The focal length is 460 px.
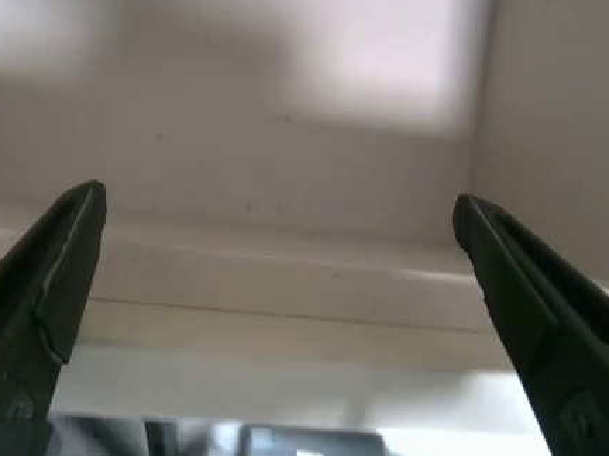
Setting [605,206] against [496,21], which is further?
[496,21]

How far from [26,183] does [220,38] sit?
5.28 inches

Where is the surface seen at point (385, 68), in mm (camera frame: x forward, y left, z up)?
(271, -46, 93)

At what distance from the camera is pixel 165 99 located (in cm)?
24.5

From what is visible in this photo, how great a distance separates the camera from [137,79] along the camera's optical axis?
0.239 metres

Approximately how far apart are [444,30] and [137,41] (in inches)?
7.00

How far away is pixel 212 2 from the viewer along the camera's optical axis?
0.791 ft

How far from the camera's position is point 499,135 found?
26.8cm

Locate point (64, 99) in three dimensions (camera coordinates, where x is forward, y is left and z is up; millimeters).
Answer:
(234, 130, 70)

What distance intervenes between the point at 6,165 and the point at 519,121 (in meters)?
0.277

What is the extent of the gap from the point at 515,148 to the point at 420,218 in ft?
0.210

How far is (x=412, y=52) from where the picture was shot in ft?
0.901

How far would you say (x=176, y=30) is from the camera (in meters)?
0.239

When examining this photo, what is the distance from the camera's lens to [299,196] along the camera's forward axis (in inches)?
10.68

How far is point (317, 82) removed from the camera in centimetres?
26.2

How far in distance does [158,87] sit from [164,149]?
0.111 feet

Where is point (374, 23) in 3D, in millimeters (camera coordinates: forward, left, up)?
(266, -39, 117)

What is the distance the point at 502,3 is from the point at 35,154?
0.276 metres

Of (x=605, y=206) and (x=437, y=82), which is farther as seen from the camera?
(x=437, y=82)

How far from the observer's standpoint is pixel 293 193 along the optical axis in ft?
0.886
